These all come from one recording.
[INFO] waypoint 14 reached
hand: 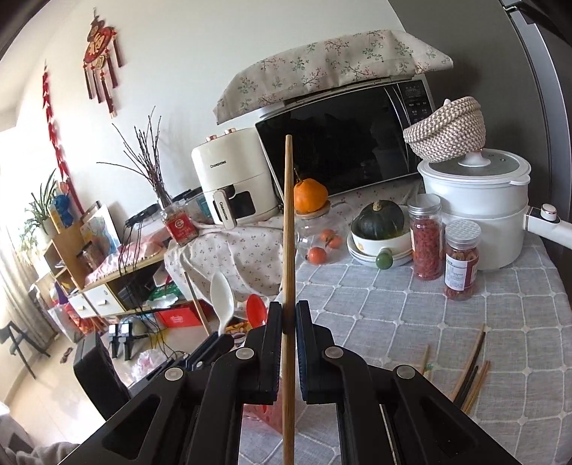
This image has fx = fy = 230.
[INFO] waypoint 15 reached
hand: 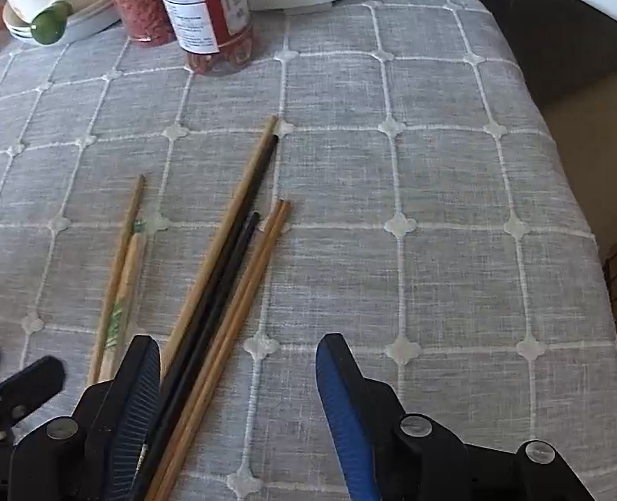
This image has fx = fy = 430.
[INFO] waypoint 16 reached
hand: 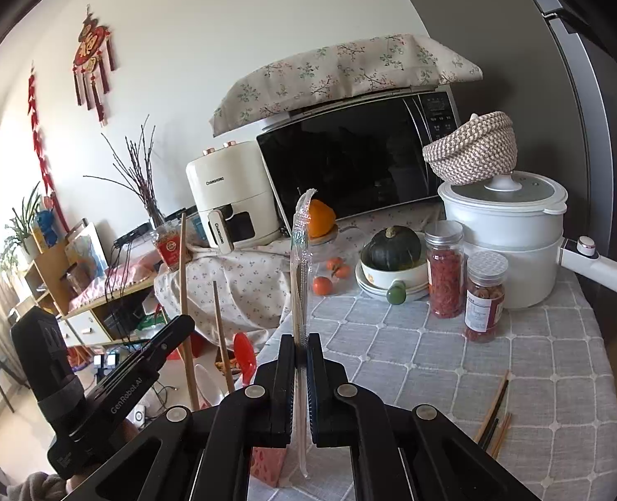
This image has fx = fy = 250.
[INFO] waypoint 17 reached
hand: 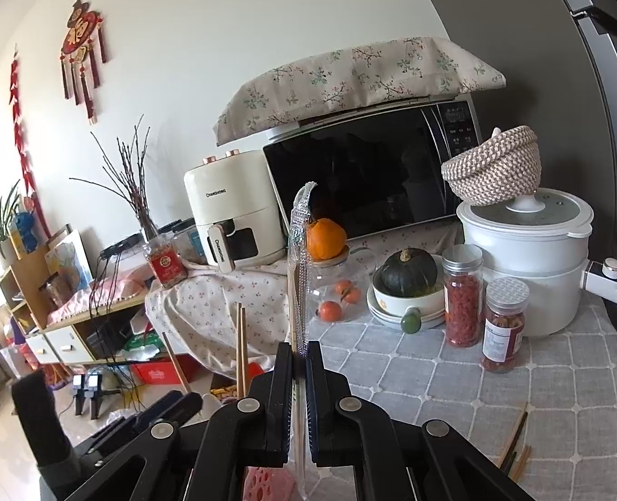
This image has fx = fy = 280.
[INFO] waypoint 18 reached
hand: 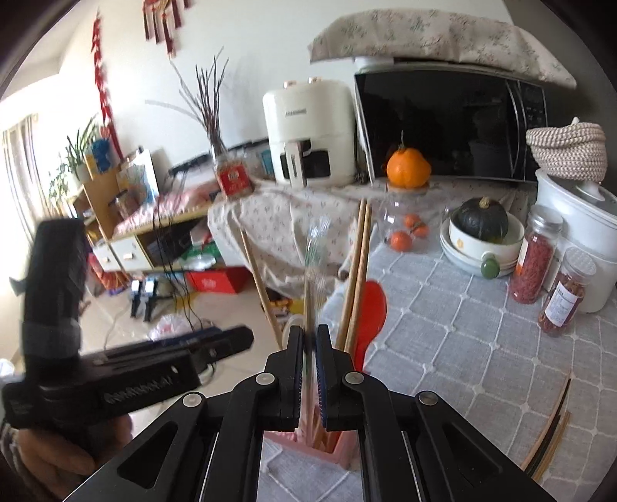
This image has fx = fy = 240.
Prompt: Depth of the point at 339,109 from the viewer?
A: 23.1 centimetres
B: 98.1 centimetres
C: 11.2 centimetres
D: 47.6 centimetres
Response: D

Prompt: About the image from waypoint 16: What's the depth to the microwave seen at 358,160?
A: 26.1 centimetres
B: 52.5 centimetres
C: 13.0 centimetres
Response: B

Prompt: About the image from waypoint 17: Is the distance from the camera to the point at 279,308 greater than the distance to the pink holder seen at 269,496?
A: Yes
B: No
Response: A

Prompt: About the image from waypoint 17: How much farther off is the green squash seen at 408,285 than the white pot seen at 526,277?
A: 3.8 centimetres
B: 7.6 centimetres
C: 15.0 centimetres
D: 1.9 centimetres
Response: C

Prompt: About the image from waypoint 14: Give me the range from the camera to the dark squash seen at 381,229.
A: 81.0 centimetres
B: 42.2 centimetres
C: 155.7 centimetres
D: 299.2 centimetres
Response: B

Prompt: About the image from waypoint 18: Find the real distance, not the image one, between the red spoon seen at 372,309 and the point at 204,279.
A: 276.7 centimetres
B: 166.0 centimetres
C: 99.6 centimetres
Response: C

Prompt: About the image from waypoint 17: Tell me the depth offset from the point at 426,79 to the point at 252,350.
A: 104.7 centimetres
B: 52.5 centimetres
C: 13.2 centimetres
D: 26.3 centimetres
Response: D

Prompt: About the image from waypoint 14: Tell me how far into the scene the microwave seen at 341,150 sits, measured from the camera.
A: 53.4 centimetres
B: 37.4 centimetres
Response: A

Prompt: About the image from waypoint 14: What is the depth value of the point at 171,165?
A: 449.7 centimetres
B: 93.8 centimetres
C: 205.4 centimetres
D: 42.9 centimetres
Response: B

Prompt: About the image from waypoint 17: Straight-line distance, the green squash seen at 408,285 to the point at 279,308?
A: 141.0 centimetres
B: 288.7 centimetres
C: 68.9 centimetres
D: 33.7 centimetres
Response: D

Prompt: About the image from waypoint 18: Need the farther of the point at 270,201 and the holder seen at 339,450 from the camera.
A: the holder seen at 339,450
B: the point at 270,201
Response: B

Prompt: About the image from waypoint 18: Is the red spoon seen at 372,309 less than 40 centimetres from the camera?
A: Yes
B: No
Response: A

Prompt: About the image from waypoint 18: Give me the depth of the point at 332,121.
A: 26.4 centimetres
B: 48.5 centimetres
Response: B

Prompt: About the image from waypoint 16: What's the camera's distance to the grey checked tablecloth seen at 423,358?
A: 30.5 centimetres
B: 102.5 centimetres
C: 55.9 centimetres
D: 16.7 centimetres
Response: A

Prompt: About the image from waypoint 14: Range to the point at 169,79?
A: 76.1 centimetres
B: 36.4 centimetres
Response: A

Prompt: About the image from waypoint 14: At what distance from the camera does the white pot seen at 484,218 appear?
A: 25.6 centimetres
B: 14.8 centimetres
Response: A

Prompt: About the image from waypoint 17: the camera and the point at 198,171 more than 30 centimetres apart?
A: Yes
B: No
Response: A

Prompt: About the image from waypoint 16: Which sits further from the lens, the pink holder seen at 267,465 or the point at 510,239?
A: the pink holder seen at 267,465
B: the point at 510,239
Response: B

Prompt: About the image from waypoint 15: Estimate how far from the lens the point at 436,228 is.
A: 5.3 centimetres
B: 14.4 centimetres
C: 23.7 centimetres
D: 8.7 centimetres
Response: C

